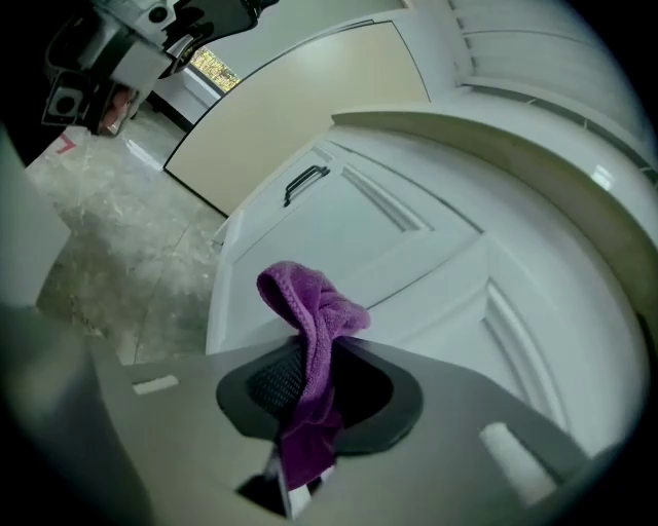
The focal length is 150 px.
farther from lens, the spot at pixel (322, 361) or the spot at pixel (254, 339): the spot at pixel (254, 339)
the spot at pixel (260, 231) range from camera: 13.4 inches
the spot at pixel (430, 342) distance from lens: 3.5 inches
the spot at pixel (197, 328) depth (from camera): 15.2 inches
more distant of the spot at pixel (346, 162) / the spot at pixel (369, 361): the spot at pixel (346, 162)
